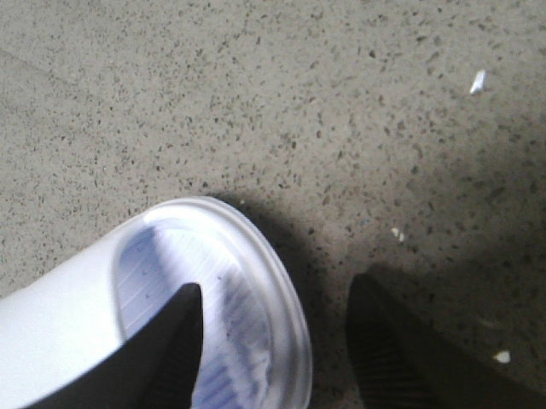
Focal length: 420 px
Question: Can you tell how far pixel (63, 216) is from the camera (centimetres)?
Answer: Around 22.6 centimetres.

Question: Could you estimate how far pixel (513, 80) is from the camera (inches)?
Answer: Around 4.9 inches.

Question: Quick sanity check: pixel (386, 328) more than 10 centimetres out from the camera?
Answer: No.

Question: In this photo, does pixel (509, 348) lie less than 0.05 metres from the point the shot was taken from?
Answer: No.

